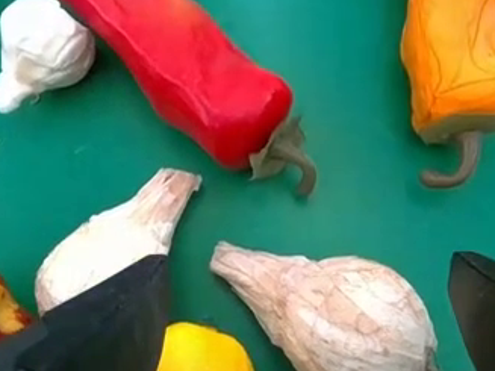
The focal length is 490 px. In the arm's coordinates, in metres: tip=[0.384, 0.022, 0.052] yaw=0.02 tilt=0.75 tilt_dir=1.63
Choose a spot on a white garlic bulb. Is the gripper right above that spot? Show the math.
White garlic bulb: pixel (338, 309)
Where the gripper would land: (300, 303)
Gap right in the picture ≈ 0.010 m
Gap up in the picture ≈ -0.002 m
Picture right, in the arm's axes = (cos(yaw), sin(yaw)) = (cos(0.02), sin(0.02)) = (1.000, 0.020)
Picture up, in the arm's axes = (-sin(yaw), cos(yaw)) = (-0.020, 1.000)
Move = gap right × picture right + gap up × picture up = 0.010 × (1.000, 0.020) + (-0.002) × (-0.020, 1.000) = (0.010, -0.002) m
Goal = tip + move = (0.384, 0.022) + (0.010, -0.002) = (0.394, 0.020) m
Length of the move = √(0.010² + (-0.002)²) = 0.010 m
Lined up (within 0.02 m)? 0.010 < 0.02, so yes
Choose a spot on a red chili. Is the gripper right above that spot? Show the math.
Red chili: pixel (217, 96)
Where the gripper would land: (300, 303)
Gap right in the picture ≈ -0.026 m
Gap up in the picture ≈ 0.068 m
Picture right, in the arm's axes = (cos(yaw), sin(yaw)) = (cos(0.02), sin(0.02)) = (1.000, 0.020)
Picture up, in the arm's axes = (-sin(yaw), cos(yaw)) = (-0.020, 1.000)
Move = gap right × picture right + gap up × picture up = -0.026 × (1.000, 0.020) + 0.068 × (-0.020, 1.000) = (-0.027, 0.067) m
Goal = tip + move = (0.384, 0.022) + (-0.027, 0.067) = (0.357, 0.089) m
Length of the move = √((-0.027)² + 0.067²) = 0.072 m
Lined up (within 0.02 m)? 0.072 ≥ 0.02, so no
